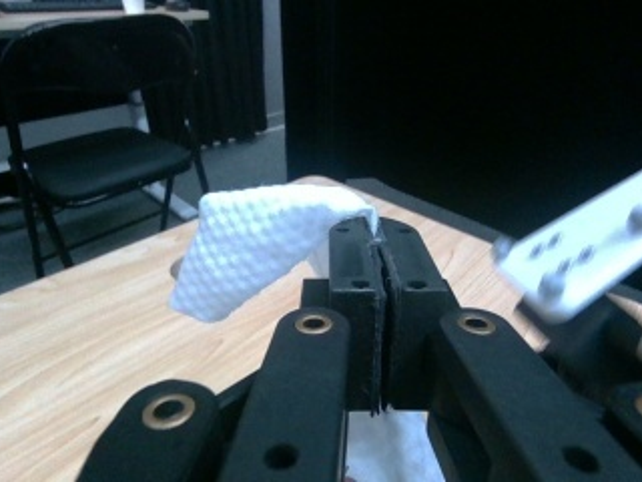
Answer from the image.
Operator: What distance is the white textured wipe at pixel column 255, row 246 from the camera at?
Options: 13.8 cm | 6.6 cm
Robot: 13.8 cm
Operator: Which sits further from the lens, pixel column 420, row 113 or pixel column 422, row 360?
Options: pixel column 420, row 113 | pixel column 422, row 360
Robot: pixel column 420, row 113
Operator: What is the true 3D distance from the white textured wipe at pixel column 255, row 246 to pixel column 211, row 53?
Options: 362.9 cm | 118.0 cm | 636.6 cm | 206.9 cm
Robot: 206.9 cm
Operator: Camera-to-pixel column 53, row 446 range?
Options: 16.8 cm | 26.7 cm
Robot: 26.7 cm
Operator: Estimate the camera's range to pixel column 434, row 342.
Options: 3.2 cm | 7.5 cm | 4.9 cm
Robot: 7.5 cm
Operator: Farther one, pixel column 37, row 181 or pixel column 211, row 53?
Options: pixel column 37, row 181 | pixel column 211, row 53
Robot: pixel column 211, row 53
